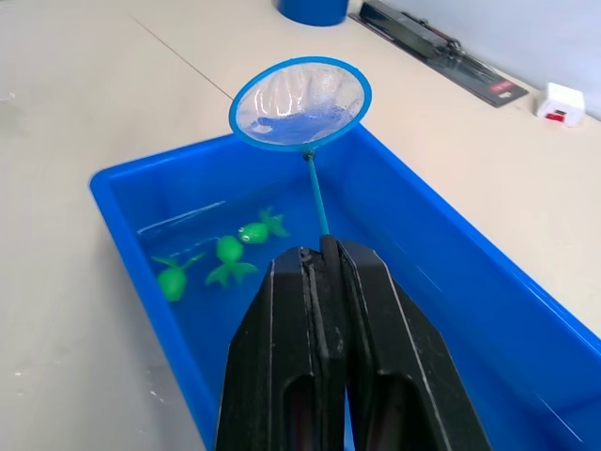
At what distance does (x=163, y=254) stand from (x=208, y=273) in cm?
3.5

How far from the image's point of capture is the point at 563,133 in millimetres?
485

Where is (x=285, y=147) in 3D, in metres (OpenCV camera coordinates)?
(-0.007, -0.035, 0.175)

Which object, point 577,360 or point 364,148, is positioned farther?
point 364,148

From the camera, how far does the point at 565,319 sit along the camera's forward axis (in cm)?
19.7

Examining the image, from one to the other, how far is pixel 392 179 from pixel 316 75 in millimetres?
98

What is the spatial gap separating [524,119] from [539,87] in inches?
5.19

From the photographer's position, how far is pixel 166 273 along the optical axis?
0.236 metres

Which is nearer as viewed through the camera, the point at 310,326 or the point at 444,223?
the point at 310,326

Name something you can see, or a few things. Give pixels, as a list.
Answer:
- net (300, 101)

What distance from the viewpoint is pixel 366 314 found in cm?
6.4

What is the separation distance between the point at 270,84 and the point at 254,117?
0.87 inches

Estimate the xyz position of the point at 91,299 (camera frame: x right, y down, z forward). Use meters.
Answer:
(-0.136, 0.050, 0.236)

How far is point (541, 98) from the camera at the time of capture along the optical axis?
1.679 ft

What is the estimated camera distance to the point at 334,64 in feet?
0.621

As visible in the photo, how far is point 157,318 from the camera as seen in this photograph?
6.74 inches

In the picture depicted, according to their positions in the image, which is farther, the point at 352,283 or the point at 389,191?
the point at 389,191

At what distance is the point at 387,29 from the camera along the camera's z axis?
0.618 metres
